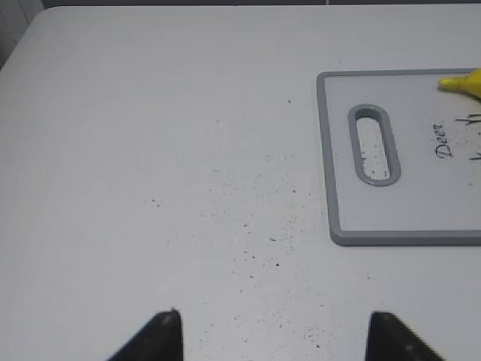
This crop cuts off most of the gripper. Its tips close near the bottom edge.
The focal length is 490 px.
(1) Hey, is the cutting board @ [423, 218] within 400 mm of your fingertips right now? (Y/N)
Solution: Y
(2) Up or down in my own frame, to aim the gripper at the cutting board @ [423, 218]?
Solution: down
